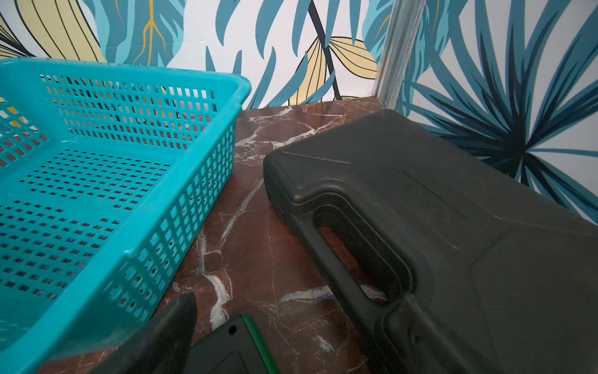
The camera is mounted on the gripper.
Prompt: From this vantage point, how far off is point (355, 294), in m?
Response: 0.145 meters.

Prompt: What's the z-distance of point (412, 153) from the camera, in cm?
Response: 21.0 centimeters.

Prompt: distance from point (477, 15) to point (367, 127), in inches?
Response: 8.5 inches.

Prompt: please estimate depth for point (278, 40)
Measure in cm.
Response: 37.4 centimeters.

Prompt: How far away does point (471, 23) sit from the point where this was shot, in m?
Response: 0.282 meters.

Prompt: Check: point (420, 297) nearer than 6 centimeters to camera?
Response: No.

